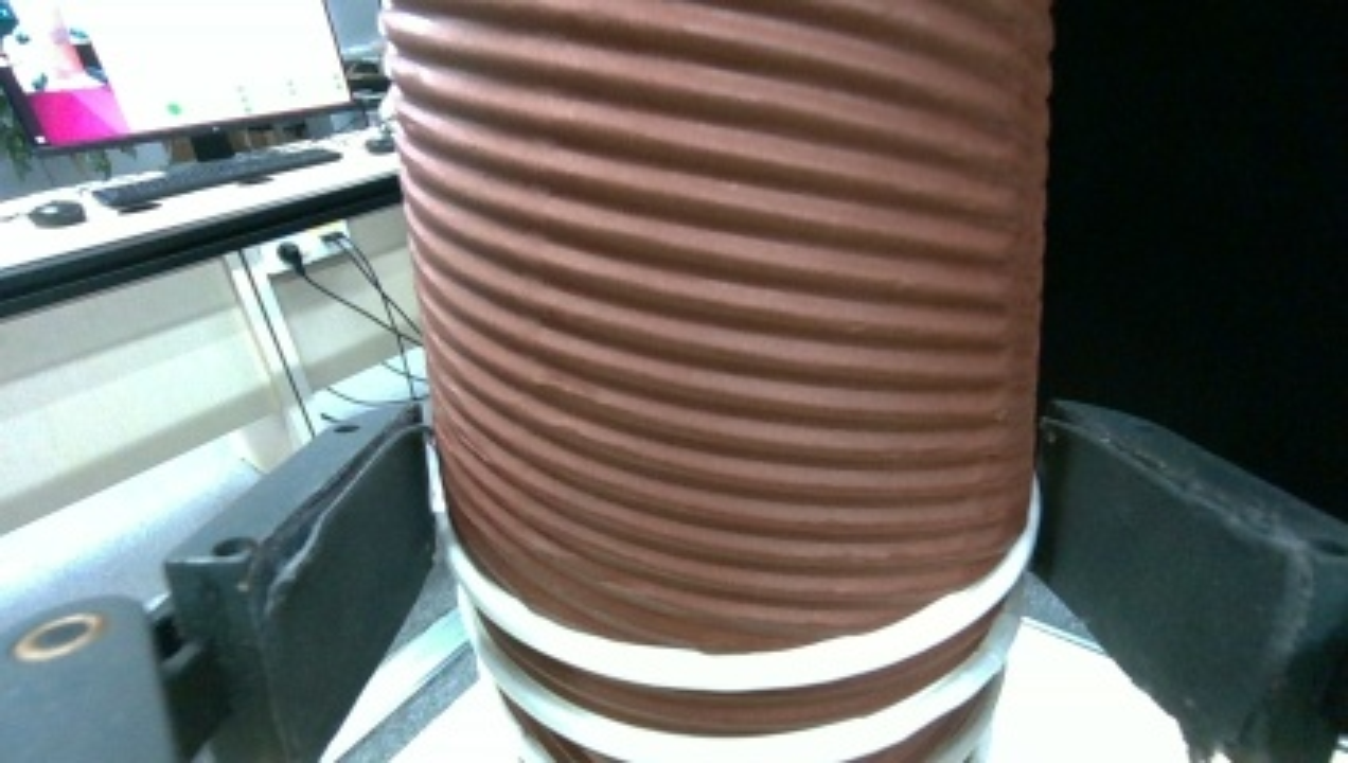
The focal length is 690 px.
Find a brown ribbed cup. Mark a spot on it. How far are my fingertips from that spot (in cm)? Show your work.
Where the fingertips would meet: at (732, 427), depth ~ 11.4 cm
Brown ribbed cup: at (723, 182), depth ~ 4.9 cm
Ahead = object depth - fingertip depth = 4.9 - 11.4 = -6.5 cm
Right of the fingertips ~ -0.6 cm
Down from the fingertips ~ -2.2 cm
Straight-line distance = sqrt(ahead**2 + right**2 + down**2) = sqrt((-6.5)**2 + (-0.6)**2 + (-2.2)**2) = 6.9 cm
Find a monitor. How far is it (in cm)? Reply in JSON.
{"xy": [128, 71], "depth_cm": 130.6}
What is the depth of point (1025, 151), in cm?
6.1
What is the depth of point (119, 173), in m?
1.44
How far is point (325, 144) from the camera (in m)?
1.58
